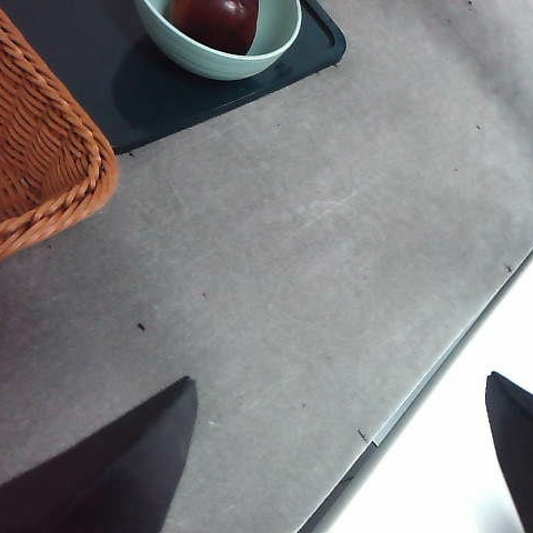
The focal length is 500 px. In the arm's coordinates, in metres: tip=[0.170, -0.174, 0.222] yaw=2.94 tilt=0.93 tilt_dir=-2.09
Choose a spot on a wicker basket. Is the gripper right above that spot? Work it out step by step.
Wicker basket: pixel (47, 160)
Where the gripper would land: (208, 483)
Offset right in the picture ≈ -0.117 m
Offset up in the picture ≈ 0.158 m
Picture right, in the arm's axes = (cos(yaw), sin(yaw)) = (cos(2.94), sin(2.94)) = (-0.980, 0.200)
Picture up, in the arm's axes = (-sin(yaw), cos(yaw)) = (-0.200, -0.980)
Move = offset right × picture right + offset up × picture up = -0.117 × (-0.980, 0.200) + 0.158 × (-0.200, -0.980) = (0.083, -0.178) m
Goal = tip + move = (0.170, -0.174) + (0.083, -0.178) = (0.253, -0.352) m
Length of the move = √(0.083² + (-0.178)²) = 0.196 m
Lined up (within 0.02 m)? 0.196 ≥ 0.02, so no
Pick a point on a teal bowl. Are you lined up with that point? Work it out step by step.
Teal bowl: pixel (285, 27)
Where the gripper would land: (208, 483)
Offset right in the picture ≈ 0.009 m
Offset up in the picture ≈ 0.324 m
Picture right, in the arm's axes = (cos(yaw), sin(yaw)) = (cos(2.94), sin(2.94)) = (-0.980, 0.200)
Picture up, in the arm's axes = (-sin(yaw), cos(yaw)) = (-0.200, -0.980)
Move = offset right × picture right + offset up × picture up = 0.009 × (-0.980, 0.200) + 0.324 × (-0.200, -0.980) = (-0.074, -0.316) m
Goal = tip + move = (0.170, -0.174) + (-0.074, -0.316) = (0.096, -0.490) m
Length of the move = √((-0.074)² + (-0.316)²) = 0.325 m
Lined up (within 0.02 m)? 0.325 ≥ 0.02, so no
